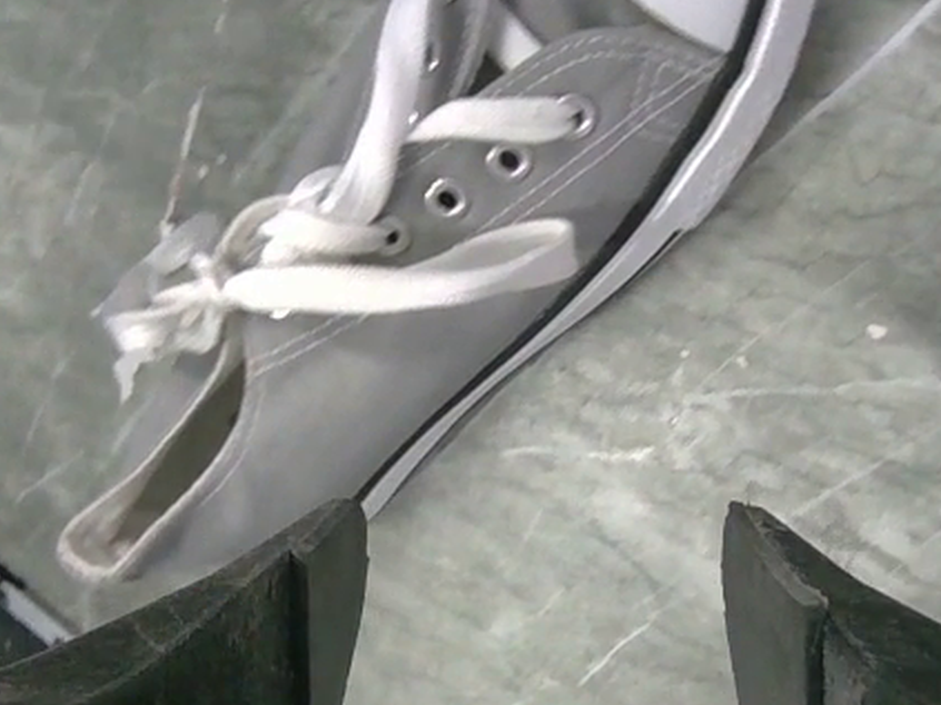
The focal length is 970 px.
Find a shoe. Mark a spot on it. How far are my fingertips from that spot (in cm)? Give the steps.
Where the fingertips would meet: pixel (543, 526), depth ≈ 14.9 cm
Shoe: pixel (559, 81), depth ≈ 20.5 cm
Forward = object depth - fingertip depth = 20.5 - 14.9 = 5.6 cm
Right of the fingertips ≈ 0.1 cm
Down from the fingertips ≈ -8.7 cm
Straight-line distance = sqrt(forward^2 + right^2 + down^2) = sqrt(5.6^2 + 0.1^2 + (-8.7)^2) = 10.3 cm
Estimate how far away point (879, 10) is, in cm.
21.2
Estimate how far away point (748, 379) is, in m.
0.24
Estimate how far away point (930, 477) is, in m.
0.23
